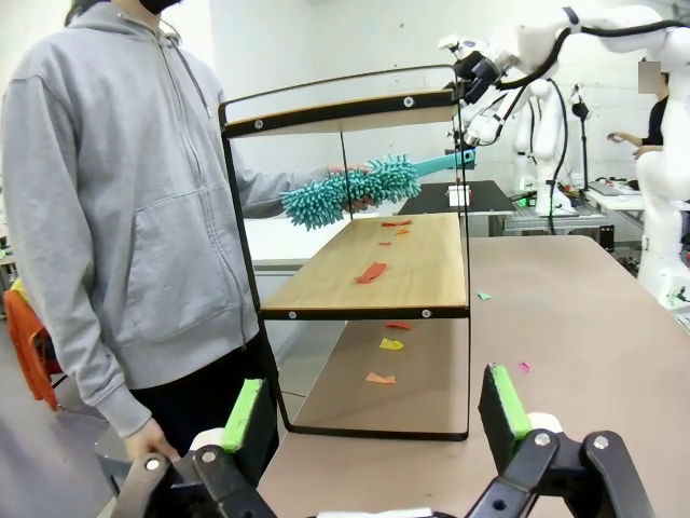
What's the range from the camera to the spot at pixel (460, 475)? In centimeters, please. It's roughly 33.1 centimeters from the lens.
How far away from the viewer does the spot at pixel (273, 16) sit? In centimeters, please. About 240.9 centimeters.
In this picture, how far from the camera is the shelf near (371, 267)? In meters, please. Estimated at 0.449 meters.
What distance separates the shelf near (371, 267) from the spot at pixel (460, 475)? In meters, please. Looks like 0.248 meters.
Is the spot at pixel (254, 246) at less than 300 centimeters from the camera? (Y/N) Y
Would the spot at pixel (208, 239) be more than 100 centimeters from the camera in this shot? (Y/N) N
